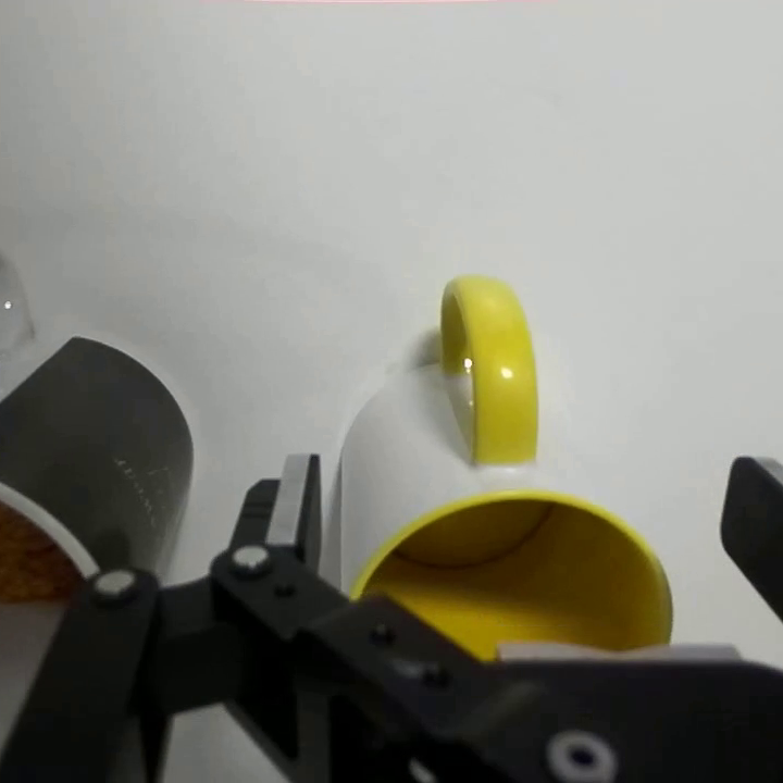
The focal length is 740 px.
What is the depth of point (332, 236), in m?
0.241
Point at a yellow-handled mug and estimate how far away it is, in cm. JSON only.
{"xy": [511, 563], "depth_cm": 26.3}
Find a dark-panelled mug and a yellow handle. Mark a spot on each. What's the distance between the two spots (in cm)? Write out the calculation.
Dark-panelled mug: at (4, 487), depth ≈ 15.9 cm
Yellow handle: at (487, 346), depth ≈ 17.4 cm
Offset in the image plane ≈ 11.0 cm
Depth offset = 17.4 - 15.9 = 1.5 cm
Straight-line distance = √(offset in the image plane² + depth offset²) = √(11.0² + 1.5²) = 11.1 cm
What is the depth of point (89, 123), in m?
0.225
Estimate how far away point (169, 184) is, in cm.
23.3
